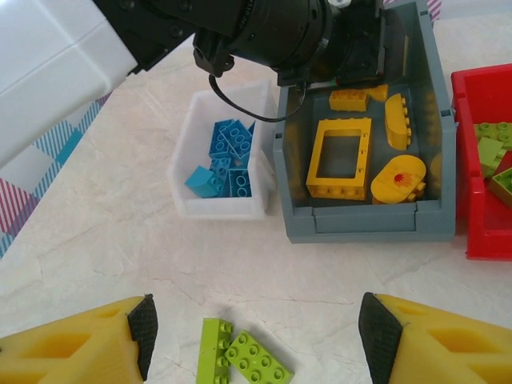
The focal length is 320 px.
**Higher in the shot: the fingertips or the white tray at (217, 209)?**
The white tray at (217, 209) is higher in the shot.

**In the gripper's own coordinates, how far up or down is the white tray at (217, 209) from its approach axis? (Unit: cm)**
Move 11.6 cm down.

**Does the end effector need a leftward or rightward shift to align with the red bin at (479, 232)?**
Should be right.

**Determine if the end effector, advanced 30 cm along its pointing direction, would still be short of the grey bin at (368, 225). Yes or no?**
no

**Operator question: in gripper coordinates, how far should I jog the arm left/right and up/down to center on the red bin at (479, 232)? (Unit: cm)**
In the tool frame, pointing the fingers straight at the red bin at (479, 232) calls for a shift of 18.9 cm to the right and 7.3 cm down.

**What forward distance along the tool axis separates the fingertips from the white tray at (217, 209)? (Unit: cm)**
About 27.1 cm.

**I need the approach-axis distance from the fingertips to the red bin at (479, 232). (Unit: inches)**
Approximately 6.0 in.

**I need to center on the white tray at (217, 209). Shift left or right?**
The white tray at (217, 209)? left.

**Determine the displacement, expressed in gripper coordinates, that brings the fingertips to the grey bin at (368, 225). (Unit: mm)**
It's 108 mm to the right, 87 mm down and 187 mm forward.

